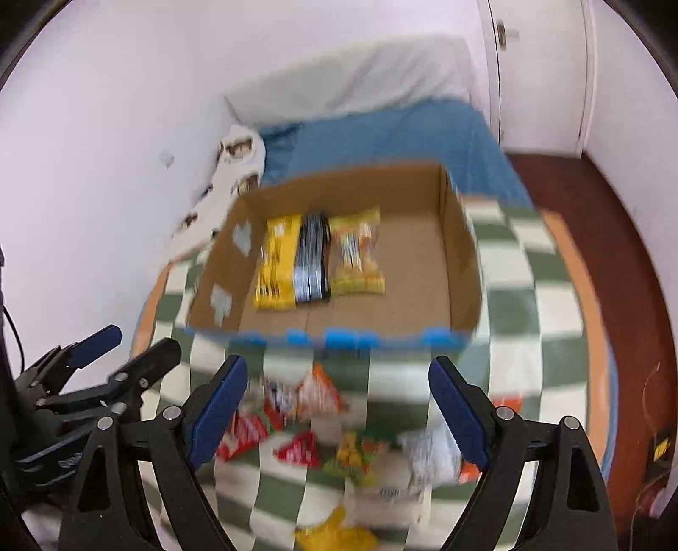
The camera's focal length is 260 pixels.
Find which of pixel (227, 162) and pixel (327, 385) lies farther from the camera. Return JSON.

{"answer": "pixel (227, 162)"}

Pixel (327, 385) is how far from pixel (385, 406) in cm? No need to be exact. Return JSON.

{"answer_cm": 8}

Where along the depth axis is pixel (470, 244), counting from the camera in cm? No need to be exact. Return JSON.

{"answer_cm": 25}

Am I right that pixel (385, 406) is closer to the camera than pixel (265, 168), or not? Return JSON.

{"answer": true}

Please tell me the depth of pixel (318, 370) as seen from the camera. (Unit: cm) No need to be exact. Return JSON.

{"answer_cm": 31}

